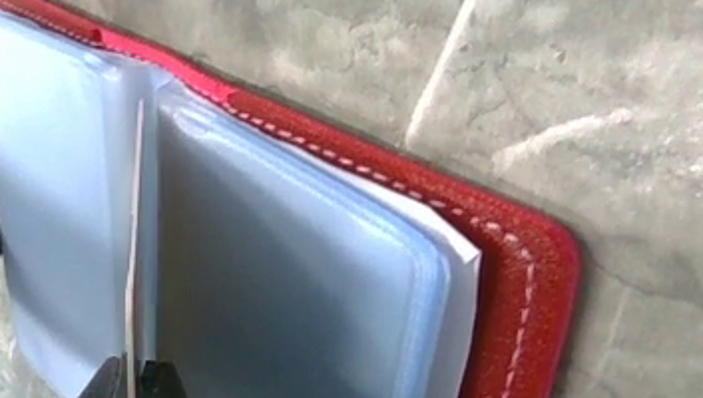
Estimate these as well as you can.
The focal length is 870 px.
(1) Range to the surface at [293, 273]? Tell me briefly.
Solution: Approximately 12.7 cm.
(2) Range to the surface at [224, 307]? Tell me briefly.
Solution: Approximately 14.3 cm.
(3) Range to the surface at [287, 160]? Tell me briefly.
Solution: Approximately 12.3 cm.
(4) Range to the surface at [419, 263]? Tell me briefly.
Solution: Approximately 10.6 cm.
